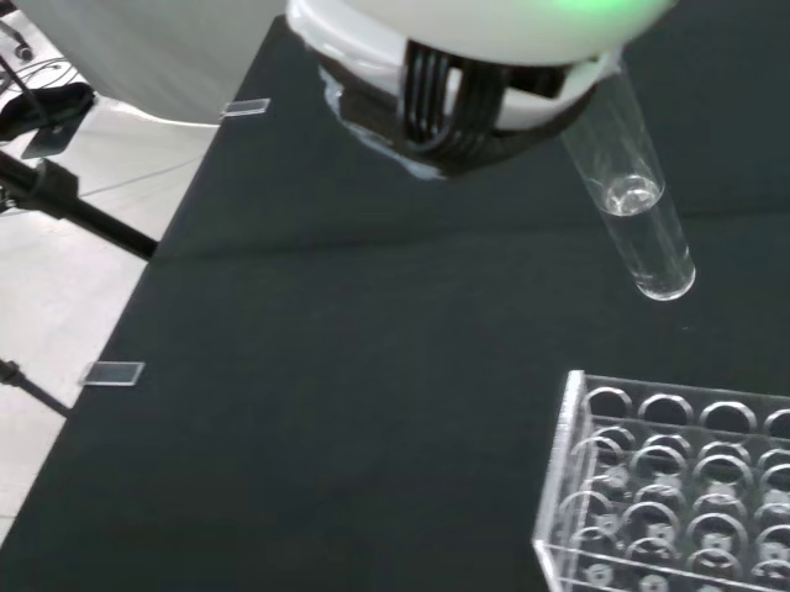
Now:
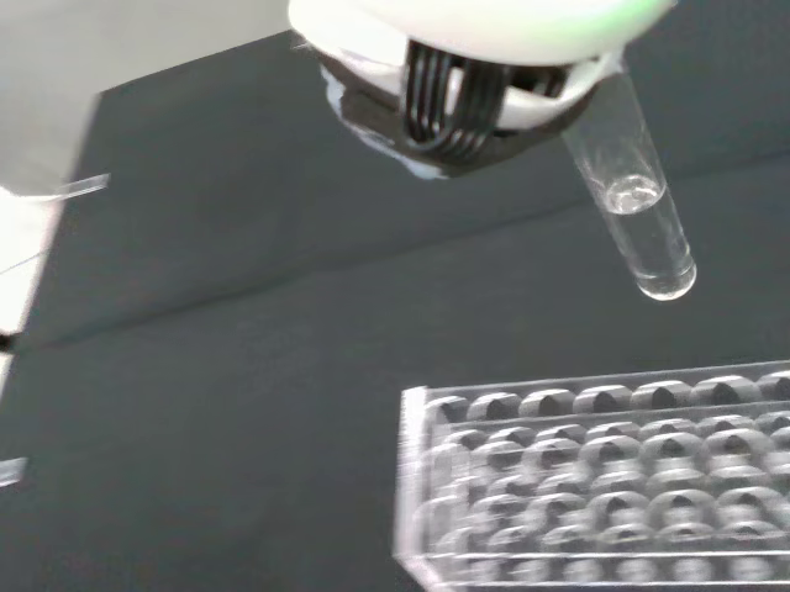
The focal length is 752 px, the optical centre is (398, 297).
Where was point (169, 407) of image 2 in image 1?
[293, 341]
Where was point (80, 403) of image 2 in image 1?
[207, 320]
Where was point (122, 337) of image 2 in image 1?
[256, 263]
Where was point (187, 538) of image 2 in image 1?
[294, 473]
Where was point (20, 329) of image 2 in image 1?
[163, 238]
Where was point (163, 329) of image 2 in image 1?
[297, 263]
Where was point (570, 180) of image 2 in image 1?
[760, 184]
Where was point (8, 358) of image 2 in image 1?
[144, 263]
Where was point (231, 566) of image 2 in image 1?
[335, 511]
